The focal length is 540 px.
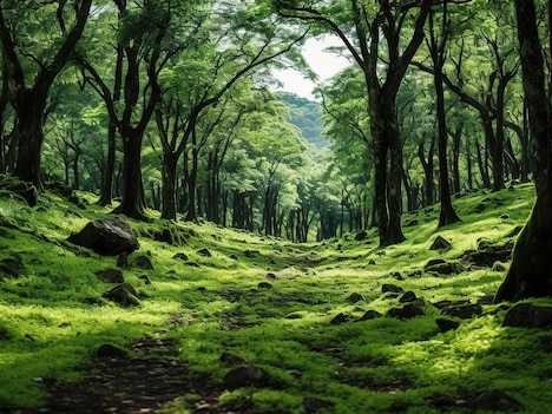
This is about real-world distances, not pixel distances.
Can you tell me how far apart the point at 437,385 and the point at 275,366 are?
2136 millimetres

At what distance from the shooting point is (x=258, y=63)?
106ft

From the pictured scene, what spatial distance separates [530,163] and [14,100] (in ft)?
183

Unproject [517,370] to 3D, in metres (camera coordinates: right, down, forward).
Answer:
(2.80, 1.90, 6.36)

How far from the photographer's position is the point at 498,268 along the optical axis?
48.8ft

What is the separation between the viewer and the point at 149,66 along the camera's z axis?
2864 centimetres

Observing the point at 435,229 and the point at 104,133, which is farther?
the point at 104,133

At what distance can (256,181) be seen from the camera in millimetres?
65519

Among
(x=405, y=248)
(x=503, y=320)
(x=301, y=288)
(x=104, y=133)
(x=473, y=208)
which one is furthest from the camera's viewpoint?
(x=104, y=133)

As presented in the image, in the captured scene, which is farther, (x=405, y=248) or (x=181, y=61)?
(x=181, y=61)

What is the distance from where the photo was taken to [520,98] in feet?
150

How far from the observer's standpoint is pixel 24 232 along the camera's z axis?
569 inches

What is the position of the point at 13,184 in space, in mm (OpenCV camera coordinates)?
(-10411, -890, 20952)

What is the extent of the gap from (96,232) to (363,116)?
32.6 metres

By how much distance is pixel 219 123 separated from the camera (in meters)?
46.3

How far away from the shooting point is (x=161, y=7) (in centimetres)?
2489

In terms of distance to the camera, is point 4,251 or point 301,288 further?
point 301,288

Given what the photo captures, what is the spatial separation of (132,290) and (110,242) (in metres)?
4.42

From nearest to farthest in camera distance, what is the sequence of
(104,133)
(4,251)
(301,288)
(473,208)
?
(4,251), (301,288), (473,208), (104,133)

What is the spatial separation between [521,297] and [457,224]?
59.1 feet

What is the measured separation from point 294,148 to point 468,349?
180 feet

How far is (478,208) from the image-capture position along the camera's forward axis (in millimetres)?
30239

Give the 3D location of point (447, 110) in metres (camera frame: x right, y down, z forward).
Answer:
(13.06, -7.37, 41.49)
